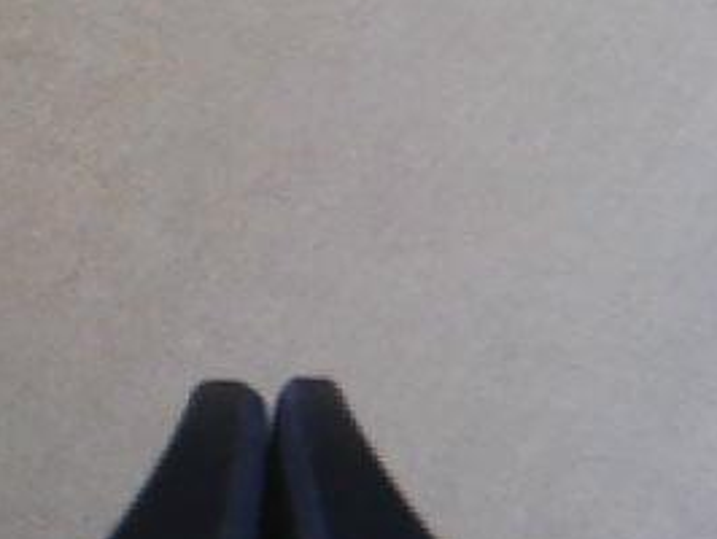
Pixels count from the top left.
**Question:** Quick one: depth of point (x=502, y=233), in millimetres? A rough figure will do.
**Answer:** 257

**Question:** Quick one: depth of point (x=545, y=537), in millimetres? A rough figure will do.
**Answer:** 234

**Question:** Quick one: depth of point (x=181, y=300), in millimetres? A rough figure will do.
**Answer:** 250

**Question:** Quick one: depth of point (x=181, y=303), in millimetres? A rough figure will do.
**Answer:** 250

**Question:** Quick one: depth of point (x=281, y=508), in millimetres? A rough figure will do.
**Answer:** 98

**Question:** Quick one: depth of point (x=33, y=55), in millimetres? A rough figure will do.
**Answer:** 272

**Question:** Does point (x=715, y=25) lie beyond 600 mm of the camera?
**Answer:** no

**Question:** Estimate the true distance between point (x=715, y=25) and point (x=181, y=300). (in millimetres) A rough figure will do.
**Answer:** 123

